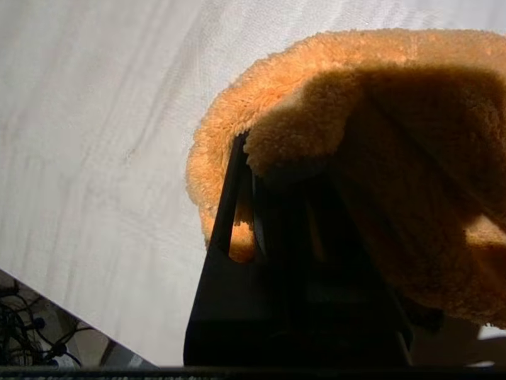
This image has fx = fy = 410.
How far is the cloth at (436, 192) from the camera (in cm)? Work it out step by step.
Physical span ≈ 9.4 cm
Edge pixels: (404, 296), (487, 32)
Apparent span = sqrt((487 - 404)^2 + (296 - 32)^2) = 277 px
Distance = focal length * physical span / apparent span = 410 * 9.4 / 277 = 13.9 cm
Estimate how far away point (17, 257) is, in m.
0.23
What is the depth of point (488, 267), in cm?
14.1
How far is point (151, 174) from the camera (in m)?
0.20
